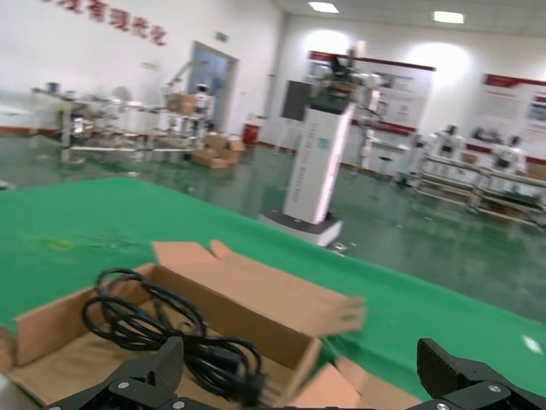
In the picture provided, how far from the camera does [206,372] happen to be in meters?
0.337

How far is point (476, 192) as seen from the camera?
17.695ft

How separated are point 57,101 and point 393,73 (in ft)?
17.709

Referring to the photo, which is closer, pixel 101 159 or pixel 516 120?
pixel 101 159

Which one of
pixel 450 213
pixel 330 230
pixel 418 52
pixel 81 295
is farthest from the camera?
pixel 418 52

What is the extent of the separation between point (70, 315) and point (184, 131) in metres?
5.367

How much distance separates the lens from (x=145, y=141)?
16.076 feet

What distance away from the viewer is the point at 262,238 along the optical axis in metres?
0.769

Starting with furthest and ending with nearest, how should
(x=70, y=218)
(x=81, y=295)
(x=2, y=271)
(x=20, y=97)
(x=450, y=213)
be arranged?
(x=450, y=213), (x=20, y=97), (x=70, y=218), (x=2, y=271), (x=81, y=295)

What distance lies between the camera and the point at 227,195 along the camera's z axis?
3823 mm

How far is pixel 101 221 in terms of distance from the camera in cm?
66.8

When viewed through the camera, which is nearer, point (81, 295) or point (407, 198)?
point (81, 295)

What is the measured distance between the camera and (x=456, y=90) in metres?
5.761

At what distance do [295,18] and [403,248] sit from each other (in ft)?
17.881

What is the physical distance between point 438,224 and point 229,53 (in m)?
4.574

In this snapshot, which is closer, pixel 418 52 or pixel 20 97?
pixel 20 97

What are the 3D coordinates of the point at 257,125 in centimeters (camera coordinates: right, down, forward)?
(-37.1, -170.5, 704.9)

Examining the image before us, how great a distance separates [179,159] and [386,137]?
3801mm

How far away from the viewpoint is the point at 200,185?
13.071ft

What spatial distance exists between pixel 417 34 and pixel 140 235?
670.1cm

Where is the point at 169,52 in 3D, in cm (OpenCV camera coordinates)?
(-164.5, -240.8, 517.9)

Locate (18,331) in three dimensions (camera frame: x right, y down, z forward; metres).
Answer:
(-0.232, 0.113, 0.299)

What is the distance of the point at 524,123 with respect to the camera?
545.0 centimetres
